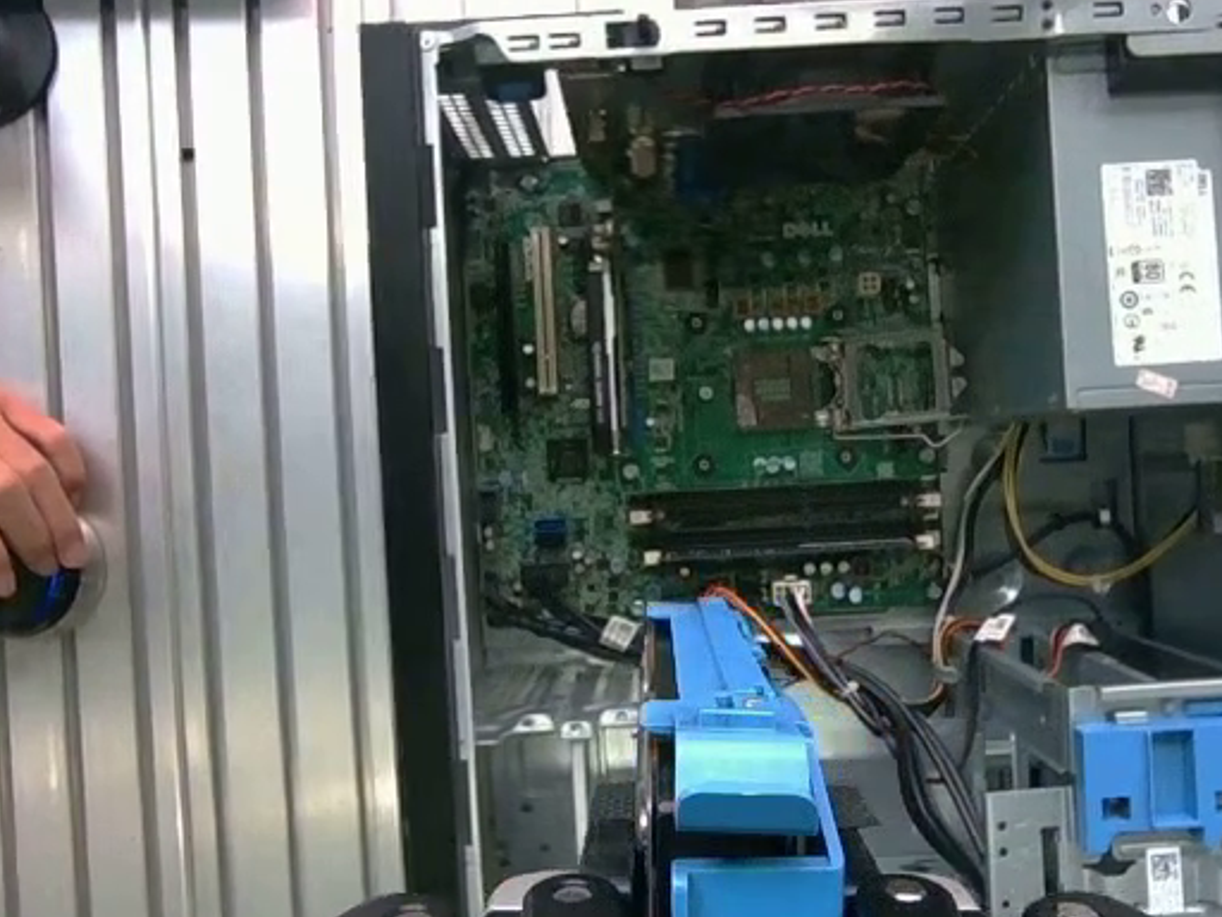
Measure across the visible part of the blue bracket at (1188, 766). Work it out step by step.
True span ≈ 4.3 cm
Opposite edges: (1185, 715), (1192, 832)
Span in pixels = √((1192 − 1185)² + (832 − 715)²) = 117 px
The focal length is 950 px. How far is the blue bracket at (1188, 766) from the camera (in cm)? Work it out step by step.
Distance from the camera = focal length × true span / span in pixels = 950 × 4.3 / 117 = 34.9 cm
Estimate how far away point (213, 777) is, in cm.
51.7
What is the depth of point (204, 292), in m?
0.519
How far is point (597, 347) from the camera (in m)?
0.430
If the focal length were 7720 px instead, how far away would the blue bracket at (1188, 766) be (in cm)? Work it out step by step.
Distance from the camera = focal length × true span / span in pixels = 7720 × 4.3 / 117 = 283.7 cm
